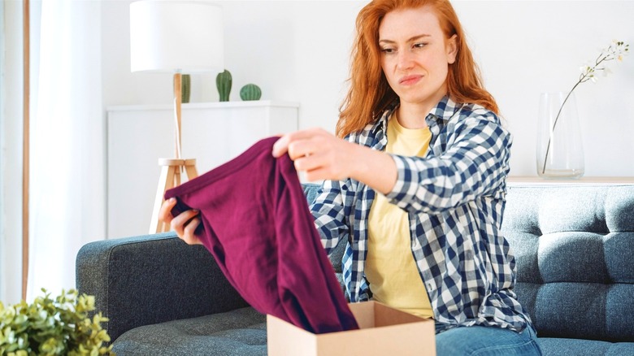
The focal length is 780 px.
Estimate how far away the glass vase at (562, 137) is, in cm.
268.4
